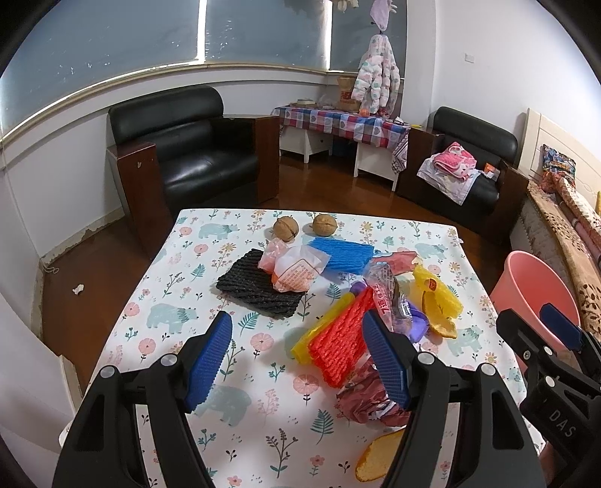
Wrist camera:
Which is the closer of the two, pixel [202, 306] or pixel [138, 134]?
pixel [202, 306]
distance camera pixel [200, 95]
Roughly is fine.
1.20 metres
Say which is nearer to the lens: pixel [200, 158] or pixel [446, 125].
pixel [200, 158]
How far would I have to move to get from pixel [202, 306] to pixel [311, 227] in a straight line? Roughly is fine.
0.20 metres
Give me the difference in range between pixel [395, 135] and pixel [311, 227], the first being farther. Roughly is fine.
1.01 metres
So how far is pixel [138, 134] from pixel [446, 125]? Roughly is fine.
2.25 metres
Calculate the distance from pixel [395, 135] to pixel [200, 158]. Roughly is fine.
1.29 metres
